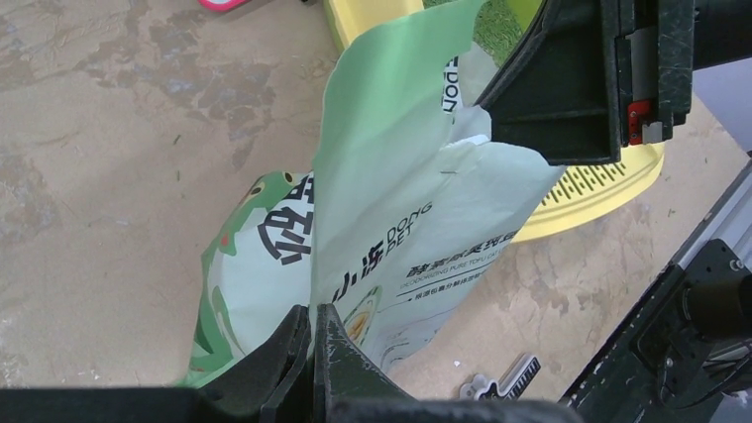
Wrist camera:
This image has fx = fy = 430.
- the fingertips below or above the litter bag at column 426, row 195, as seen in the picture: below
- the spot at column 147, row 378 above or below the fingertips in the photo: below
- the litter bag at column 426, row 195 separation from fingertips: 2.7 inches
